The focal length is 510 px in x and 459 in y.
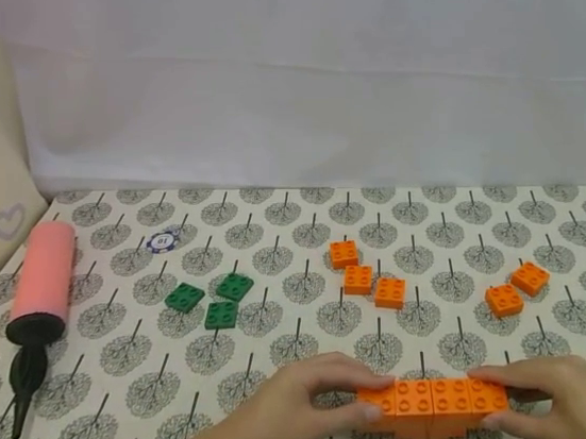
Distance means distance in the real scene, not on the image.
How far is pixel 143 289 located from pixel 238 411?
0.867ft

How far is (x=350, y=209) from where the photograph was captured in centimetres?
70.7

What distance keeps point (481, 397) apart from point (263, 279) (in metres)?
0.296

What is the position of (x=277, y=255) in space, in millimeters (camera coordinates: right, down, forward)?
(-17, 49, 665)

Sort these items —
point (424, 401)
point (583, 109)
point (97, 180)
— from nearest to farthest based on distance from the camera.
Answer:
1. point (424, 401)
2. point (583, 109)
3. point (97, 180)

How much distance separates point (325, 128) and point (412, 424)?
1.293 feet

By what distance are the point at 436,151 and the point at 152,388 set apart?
1.471 feet

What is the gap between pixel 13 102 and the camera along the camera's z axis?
0.717 meters

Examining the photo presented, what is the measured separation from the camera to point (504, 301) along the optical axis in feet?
1.800

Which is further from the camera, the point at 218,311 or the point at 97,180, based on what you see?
the point at 97,180

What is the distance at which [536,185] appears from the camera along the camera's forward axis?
2.263 feet

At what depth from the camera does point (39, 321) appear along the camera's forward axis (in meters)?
0.591

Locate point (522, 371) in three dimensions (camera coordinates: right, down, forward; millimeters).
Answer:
(187, 137, 410)

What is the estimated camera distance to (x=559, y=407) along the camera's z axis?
38.7cm

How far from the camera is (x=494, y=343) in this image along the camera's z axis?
0.536 metres

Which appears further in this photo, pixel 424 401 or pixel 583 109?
pixel 583 109

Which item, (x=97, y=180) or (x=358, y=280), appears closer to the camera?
(x=358, y=280)

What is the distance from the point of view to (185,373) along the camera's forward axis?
1.859 feet

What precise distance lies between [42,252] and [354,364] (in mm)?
406

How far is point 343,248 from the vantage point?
0.637 metres

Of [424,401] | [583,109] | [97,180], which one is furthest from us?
[97,180]

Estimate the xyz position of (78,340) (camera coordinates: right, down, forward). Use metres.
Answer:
(-0.222, 0.138, 0.614)

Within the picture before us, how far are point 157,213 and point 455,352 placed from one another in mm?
445
